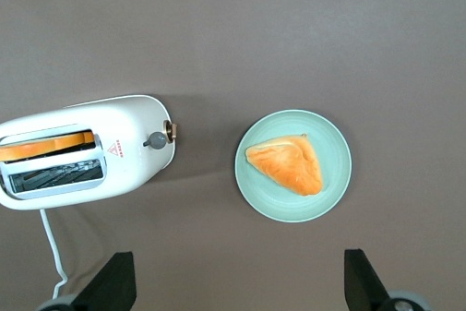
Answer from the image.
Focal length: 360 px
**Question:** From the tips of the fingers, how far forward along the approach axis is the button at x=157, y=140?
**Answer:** about 32.6 centimeters

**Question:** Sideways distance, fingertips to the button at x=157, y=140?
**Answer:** left: 13.7 centimeters

